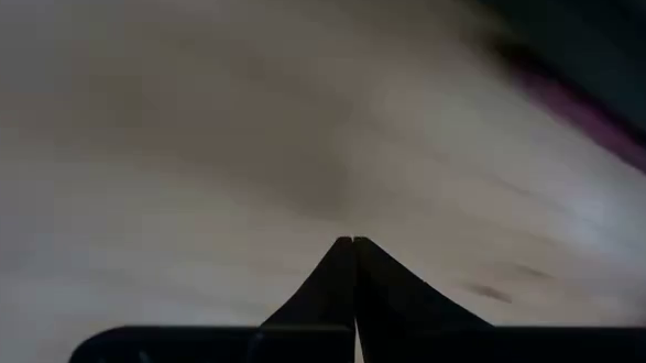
Between pixel [441, 198] and pixel [10, 106], the one more in the foreground is pixel [10, 106].
Depth-wise, of pixel [21, 186] and pixel [436, 267], the nearer is pixel [21, 186].
The range from the camera to pixel [55, 34] is 3 inches.
